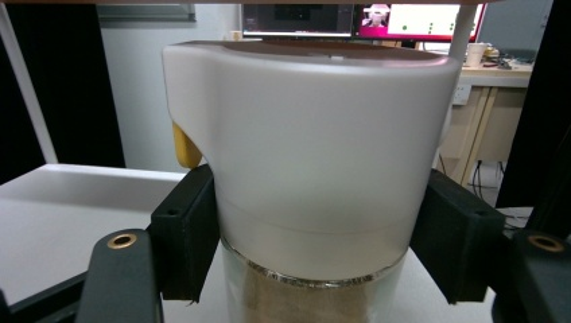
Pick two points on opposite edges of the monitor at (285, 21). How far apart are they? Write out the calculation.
Actual span ≈ 56.7 cm
Edges: (241, 21), (352, 21)
Apparent span = 352 − 241 = 111 px
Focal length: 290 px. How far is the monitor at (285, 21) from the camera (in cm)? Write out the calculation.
Distance from the camera = focal length × actual span ÷ apparent span = 290 × 56.7 ÷ 111 = 148.1 cm
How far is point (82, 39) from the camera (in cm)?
117.1
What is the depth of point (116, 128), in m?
1.377
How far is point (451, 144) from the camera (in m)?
1.322
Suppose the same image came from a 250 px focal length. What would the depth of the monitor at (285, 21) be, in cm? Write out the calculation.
Distance from the camera = focal length × actual span ÷ apparent span = 250 × 56.7 ÷ 111 = 127.7 cm
